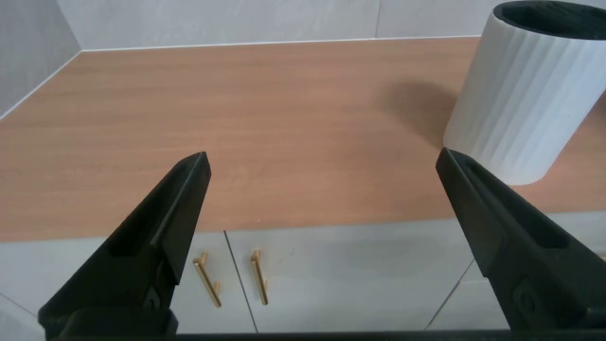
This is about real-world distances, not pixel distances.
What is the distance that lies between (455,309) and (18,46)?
1.107 m

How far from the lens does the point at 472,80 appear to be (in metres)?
0.408

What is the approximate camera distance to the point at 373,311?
685 millimetres

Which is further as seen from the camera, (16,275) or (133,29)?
(133,29)

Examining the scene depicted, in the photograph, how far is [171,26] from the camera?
78.1 centimetres

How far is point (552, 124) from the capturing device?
0.366 meters

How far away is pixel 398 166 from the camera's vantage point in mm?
471

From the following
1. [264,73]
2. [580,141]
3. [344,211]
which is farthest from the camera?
[264,73]

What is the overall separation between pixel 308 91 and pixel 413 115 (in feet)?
0.706

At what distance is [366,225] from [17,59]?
2.471 ft

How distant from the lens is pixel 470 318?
788 millimetres

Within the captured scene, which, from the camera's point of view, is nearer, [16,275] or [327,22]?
[16,275]

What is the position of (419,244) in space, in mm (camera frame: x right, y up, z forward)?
(181, -107, 471)

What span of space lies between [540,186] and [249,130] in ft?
1.507

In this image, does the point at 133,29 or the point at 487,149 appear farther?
the point at 133,29

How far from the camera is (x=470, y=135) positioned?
1.414ft

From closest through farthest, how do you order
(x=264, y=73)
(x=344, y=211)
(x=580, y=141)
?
1. (x=344, y=211)
2. (x=580, y=141)
3. (x=264, y=73)

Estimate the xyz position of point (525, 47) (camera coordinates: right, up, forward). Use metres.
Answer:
(0.245, 0.140, 0.332)

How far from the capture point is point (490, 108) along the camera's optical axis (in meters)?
0.389

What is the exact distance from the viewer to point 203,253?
45.1 cm

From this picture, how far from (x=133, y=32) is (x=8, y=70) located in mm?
288

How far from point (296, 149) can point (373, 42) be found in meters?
0.520

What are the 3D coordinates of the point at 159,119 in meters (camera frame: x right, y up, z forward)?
(-0.261, 0.102, 0.560)
